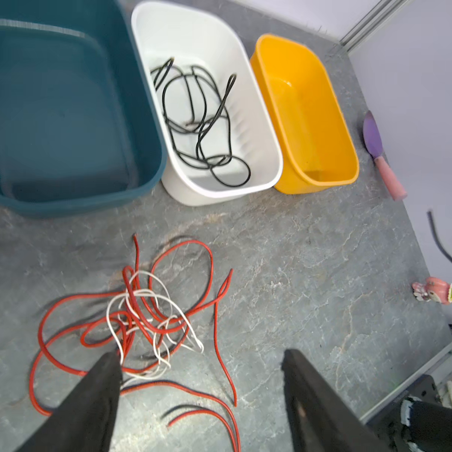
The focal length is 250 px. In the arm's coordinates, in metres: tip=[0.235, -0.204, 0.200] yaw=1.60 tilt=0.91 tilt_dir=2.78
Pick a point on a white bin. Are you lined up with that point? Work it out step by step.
White bin: at (180, 32)
Spot straight below the gripper: (110, 341)
Gap right in the picture ≈ 0.045 m
Gap up in the picture ≈ 0.371 m
Picture right, in the arm's axes = (cos(yaw), sin(yaw)) = (cos(1.60), sin(1.60)) = (-0.029, 1.000)
Picture up, in the arm's axes = (-sin(yaw), cos(yaw)) = (-1.000, -0.029)
Move = gap right × picture right + gap up × picture up = 0.045 × (-0.029, 1.000) + 0.371 × (-1.000, -0.029) = (-0.372, 0.034) m
New position = tip + move = (0.235, -0.204) + (-0.372, 0.034) = (-0.137, -0.170) m
Length of the move = √((-0.372)² + 0.034²) = 0.374 m
Lined up (within 0.02 m)? 0.374 ≥ 0.02, so no
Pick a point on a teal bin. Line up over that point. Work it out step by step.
Teal bin: at (57, 134)
Spot straight below the gripper: (110, 341)
Gap right in the picture ≈ -0.079 m
Gap up in the picture ≈ 0.197 m
Picture right, in the arm's axes = (cos(yaw), sin(yaw)) = (cos(1.60), sin(1.60)) = (-0.029, 1.000)
Picture up, in the arm's axes = (-sin(yaw), cos(yaw)) = (-1.000, -0.029)
Move = gap right × picture right + gap up × picture up = -0.079 × (-0.029, 1.000) + 0.197 × (-1.000, -0.029) = (-0.195, -0.085) m
New position = tip + move = (0.235, -0.204) + (-0.195, -0.085) = (0.040, -0.289) m
Length of the move = √((-0.195)² + (-0.085)²) = 0.213 m
Lined up to begin with (within 0.02 m)? 0.213 ≥ 0.02, so no
